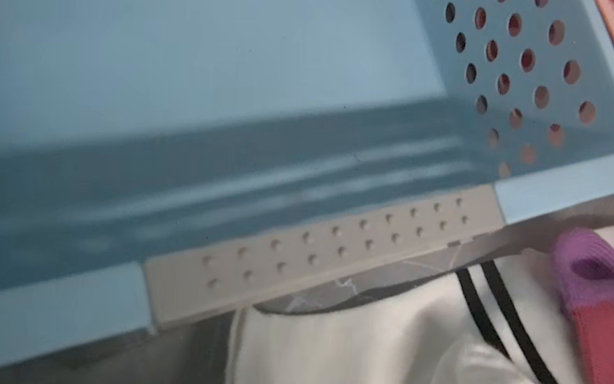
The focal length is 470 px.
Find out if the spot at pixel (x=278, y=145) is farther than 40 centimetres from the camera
No
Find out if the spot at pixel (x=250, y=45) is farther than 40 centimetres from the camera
No
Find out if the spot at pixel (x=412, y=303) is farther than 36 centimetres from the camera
No
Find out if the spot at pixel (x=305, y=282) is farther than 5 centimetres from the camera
Yes
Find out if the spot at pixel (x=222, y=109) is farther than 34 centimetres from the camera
No
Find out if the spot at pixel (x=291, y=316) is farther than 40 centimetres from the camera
No
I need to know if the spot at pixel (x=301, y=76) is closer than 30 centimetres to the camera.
Yes
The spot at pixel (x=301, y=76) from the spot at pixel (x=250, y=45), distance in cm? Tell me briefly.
It comes to 2.3 centimetres.
